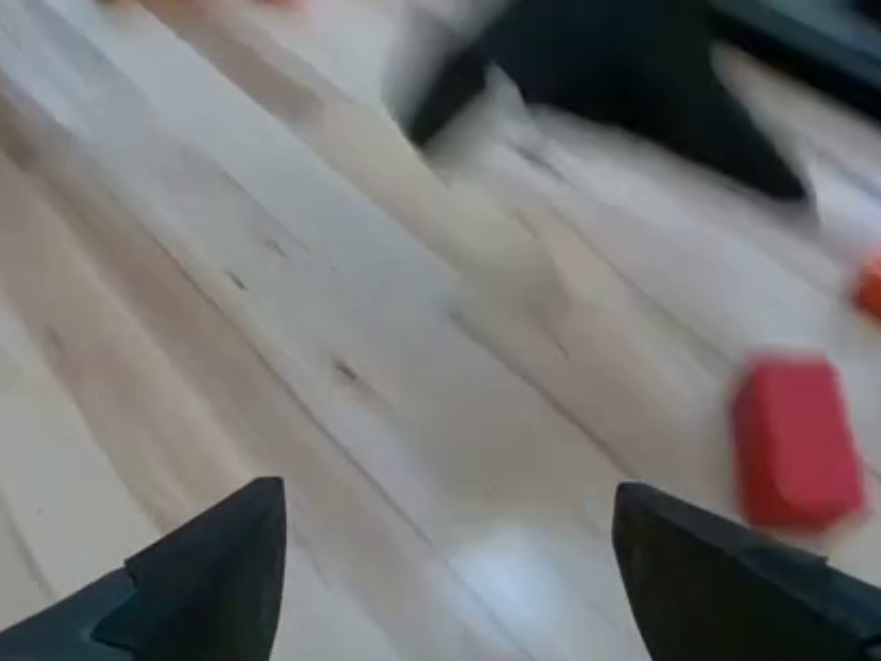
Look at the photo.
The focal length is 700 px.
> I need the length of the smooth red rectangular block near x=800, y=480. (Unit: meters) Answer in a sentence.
The object referred to as the smooth red rectangular block near x=800, y=480 is roughly 0.065 meters long.
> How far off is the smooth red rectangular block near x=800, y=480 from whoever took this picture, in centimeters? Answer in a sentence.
From where the picture was taken, the smooth red rectangular block near x=800, y=480 is about 23.7 centimeters away.
